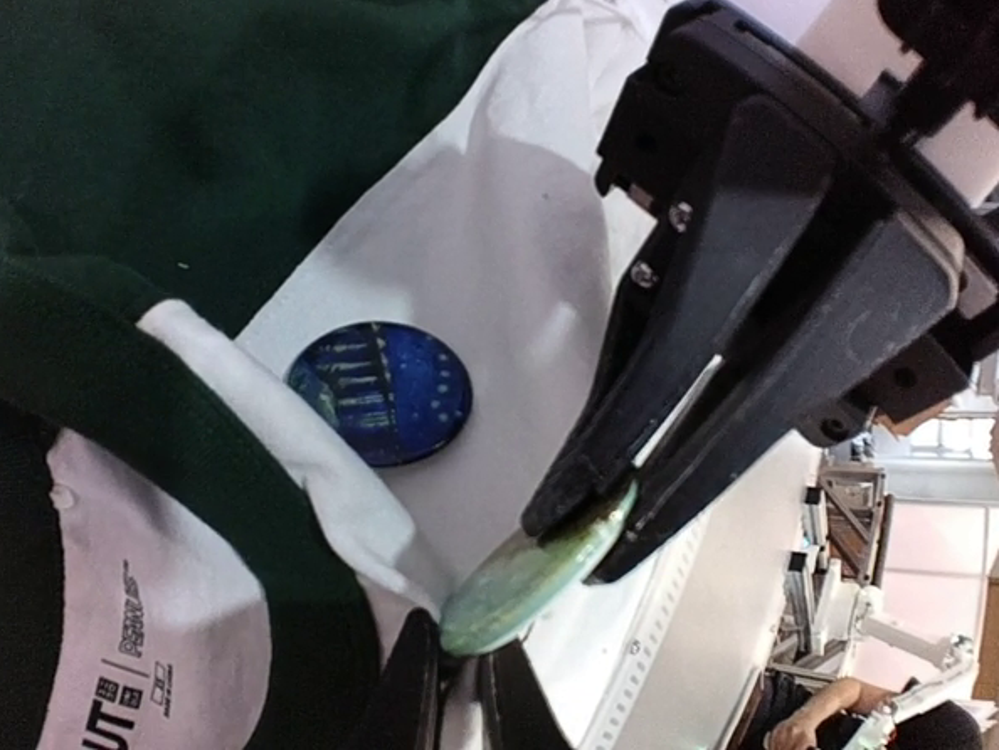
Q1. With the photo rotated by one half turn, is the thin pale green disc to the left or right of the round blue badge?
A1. Left.

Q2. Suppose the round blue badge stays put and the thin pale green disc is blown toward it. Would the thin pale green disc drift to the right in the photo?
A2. No.

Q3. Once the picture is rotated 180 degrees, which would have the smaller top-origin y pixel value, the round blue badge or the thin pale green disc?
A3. The thin pale green disc.

